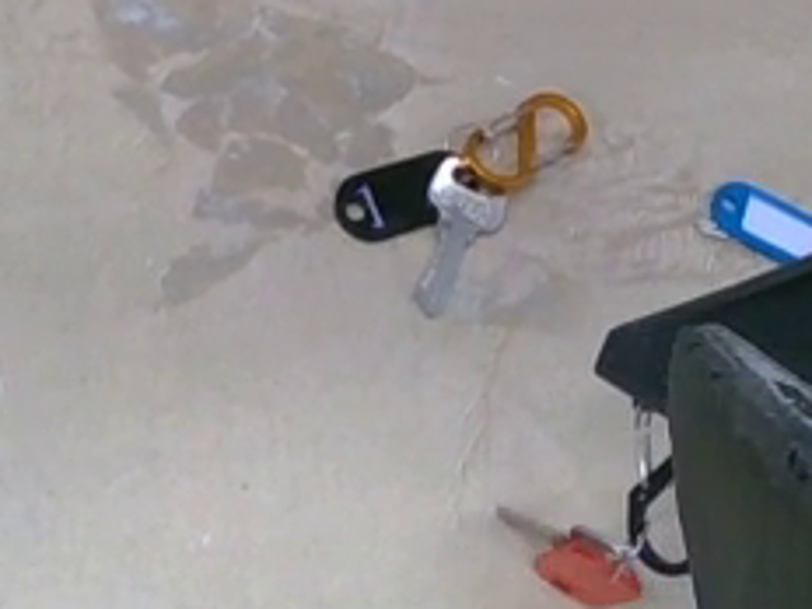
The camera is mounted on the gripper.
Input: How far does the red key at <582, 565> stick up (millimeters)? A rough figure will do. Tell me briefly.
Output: Its top is 25 millimeters up.
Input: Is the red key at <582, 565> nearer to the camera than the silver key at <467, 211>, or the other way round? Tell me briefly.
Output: The red key, by the look of it.
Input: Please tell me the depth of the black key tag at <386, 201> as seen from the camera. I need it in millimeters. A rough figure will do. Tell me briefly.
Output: It's 418 millimeters away.
